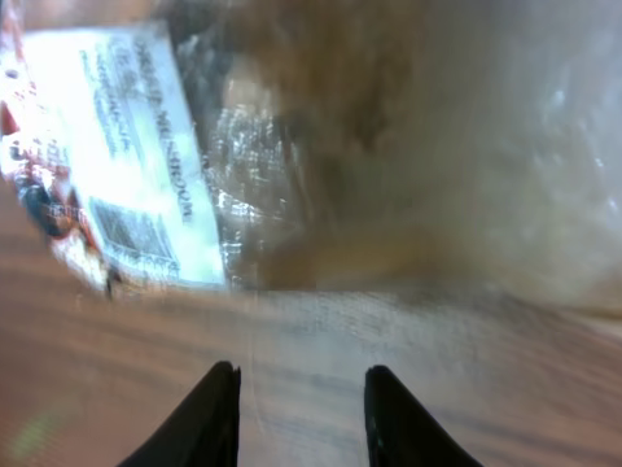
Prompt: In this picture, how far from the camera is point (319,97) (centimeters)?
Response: 8.2 cm.

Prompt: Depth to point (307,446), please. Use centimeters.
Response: 14.0 cm.

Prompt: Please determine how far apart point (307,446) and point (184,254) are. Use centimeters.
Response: 9.0 cm.

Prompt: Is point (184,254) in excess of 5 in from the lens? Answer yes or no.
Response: No.

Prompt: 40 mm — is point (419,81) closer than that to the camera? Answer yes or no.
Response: No.

